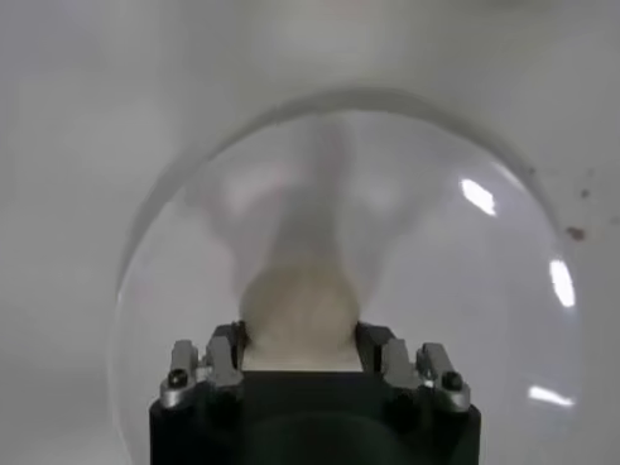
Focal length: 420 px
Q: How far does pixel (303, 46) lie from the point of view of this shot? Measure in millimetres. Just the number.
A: 286
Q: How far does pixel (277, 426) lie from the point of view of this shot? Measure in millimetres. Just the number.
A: 133
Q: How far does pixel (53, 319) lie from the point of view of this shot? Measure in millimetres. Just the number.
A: 267
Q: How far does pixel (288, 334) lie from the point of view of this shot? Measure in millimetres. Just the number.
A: 227
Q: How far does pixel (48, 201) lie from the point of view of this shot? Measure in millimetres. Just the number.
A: 263
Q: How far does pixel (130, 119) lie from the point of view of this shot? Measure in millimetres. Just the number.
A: 269
